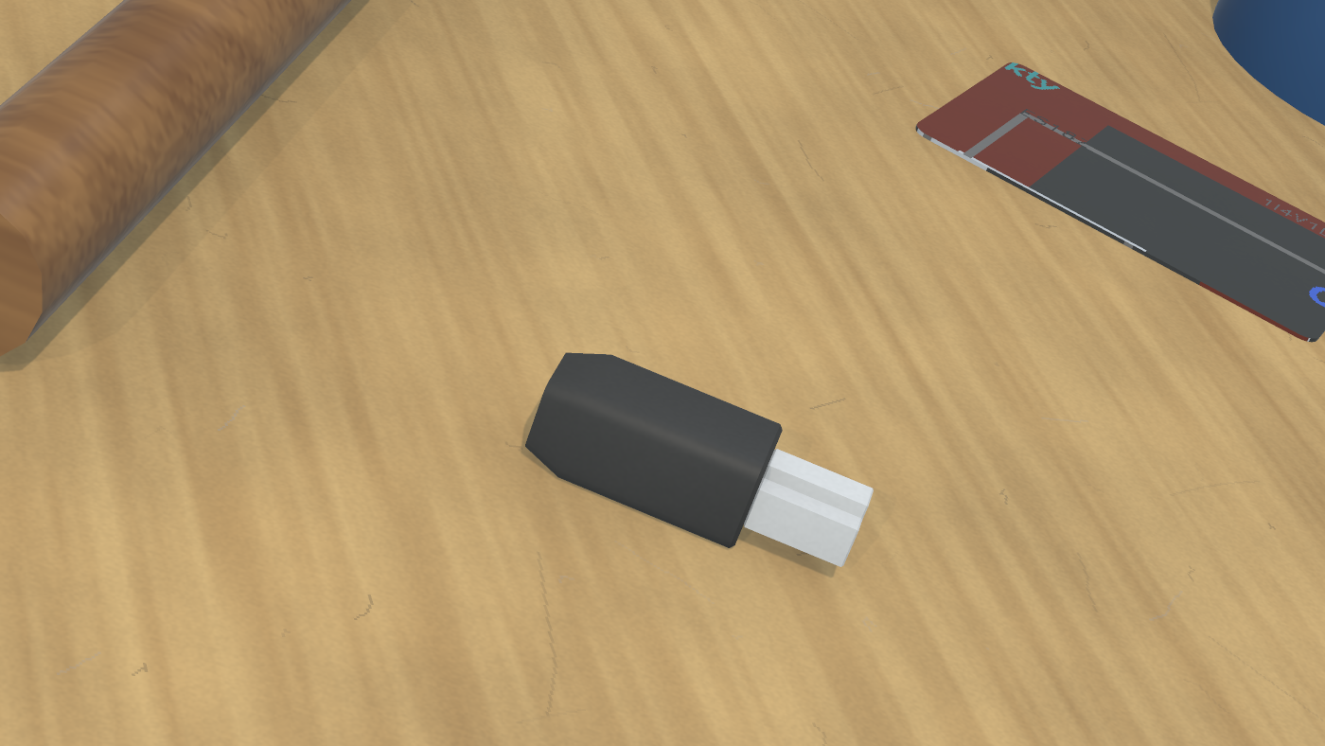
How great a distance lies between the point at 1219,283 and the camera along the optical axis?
0.489 meters

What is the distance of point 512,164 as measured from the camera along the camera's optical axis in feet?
1.453

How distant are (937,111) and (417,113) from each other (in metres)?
0.117

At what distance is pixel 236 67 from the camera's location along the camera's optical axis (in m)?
0.397

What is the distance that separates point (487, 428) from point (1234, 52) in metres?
0.279

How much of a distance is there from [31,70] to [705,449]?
5.29 inches

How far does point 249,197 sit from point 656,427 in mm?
85

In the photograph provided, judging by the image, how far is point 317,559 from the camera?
337 mm

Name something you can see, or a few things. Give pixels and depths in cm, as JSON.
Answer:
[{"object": "plug", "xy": [689, 458], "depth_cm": 36.1}]

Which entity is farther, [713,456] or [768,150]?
[768,150]

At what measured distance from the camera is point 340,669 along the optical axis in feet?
1.051

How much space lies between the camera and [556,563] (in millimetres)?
352

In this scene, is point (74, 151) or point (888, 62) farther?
point (888, 62)

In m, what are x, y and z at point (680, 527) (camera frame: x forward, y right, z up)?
(0.368, 0.002, -0.022)

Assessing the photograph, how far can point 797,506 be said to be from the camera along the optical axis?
0.363 m

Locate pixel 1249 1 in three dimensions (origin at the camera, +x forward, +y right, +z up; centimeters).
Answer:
(58.9, 13.2, 8.3)

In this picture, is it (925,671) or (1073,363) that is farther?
(1073,363)

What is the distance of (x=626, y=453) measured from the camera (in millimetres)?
363
